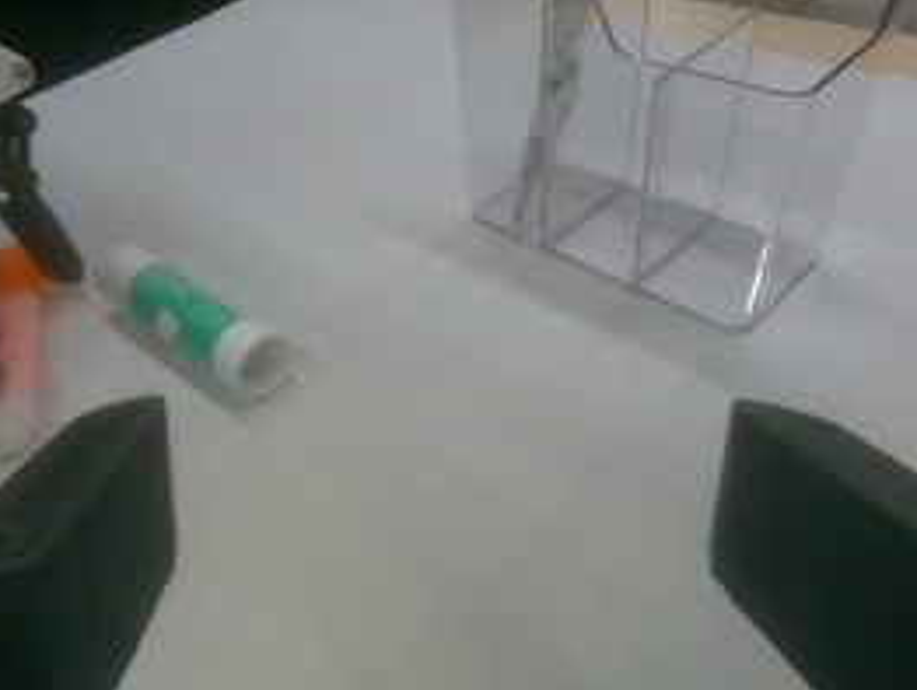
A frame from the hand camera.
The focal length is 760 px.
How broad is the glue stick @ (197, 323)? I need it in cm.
2.0 centimeters.

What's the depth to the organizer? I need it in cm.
22.1 centimeters.

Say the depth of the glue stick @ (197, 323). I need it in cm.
26.9 centimeters.

